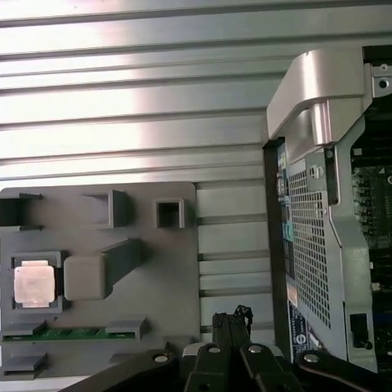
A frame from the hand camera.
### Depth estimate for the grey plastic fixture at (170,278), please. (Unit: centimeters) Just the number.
35.3

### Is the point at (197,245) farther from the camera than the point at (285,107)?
yes

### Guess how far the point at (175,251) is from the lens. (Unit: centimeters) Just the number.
35.4

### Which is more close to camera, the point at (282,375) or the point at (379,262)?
point at (282,375)

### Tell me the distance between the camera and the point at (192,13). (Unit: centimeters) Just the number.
36.9

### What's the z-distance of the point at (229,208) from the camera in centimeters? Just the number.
35.8

